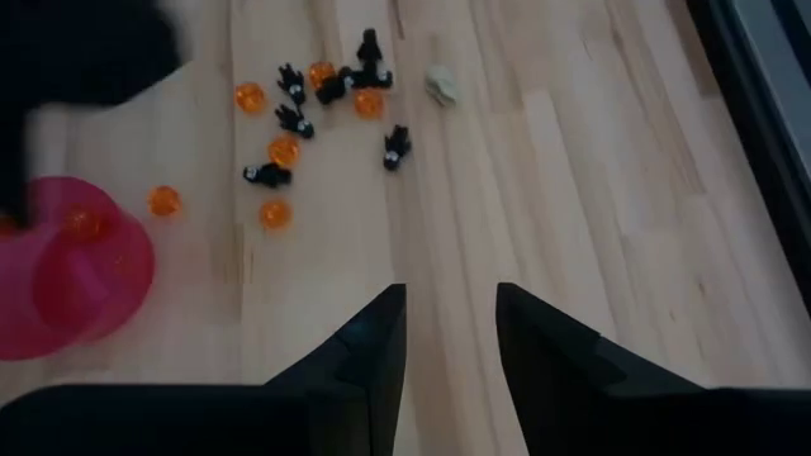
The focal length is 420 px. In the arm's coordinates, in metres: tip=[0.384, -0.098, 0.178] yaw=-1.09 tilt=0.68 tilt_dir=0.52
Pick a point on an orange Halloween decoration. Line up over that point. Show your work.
Orange Halloween decoration: at (283, 150)
Where the gripper would land: (432, 343)
Gap right in the image ≈ -0.113 m
Gap up in the image ≈ 0.142 m
Image right, in the arm's axes = (cos(yaw), sin(yaw)) = (cos(-1.09), sin(-1.09)) = (0.462, -0.887)
Image up, in the arm's axes = (-sin(yaw), cos(yaw)) = (0.887, 0.462)
Move = gap right × image right + gap up × image up = -0.113 × (0.462, -0.887) + 0.142 × (0.887, 0.462) = (0.074, 0.166) m
New position = tip + move = (0.384, -0.098) + (0.074, 0.166) = (0.458, 0.068) m
Length of the move = √(0.074² + 0.166²) = 0.182 m
Lined up before the move (within 0.02 m)? 0.182 ≥ 0.02, so no
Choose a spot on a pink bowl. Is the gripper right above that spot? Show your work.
Pink bowl: at (74, 280)
Where the gripper would land: (432, 343)
Gap right in the image ≈ -0.261 m
Gap up in the image ≈ 0.042 m
Image right, in the arm's axes = (cos(yaw), sin(yaw)) = (cos(-1.09), sin(-1.09)) = (0.462, -0.887)
Image up, in the arm's axes = (-sin(yaw), cos(yaw)) = (0.887, 0.462)
Move = gap right × image right + gap up × image up = -0.261 × (0.462, -0.887) + 0.042 × (0.887, 0.462) = (-0.083, 0.251) m
New position = tip + move = (0.384, -0.098) + (-0.083, 0.251) = (0.301, 0.153) m
Length of the move = √((-0.083)² + 0.251²) = 0.264 m
Lined up (within 0.02 m)? 0.264 ≥ 0.02, so no
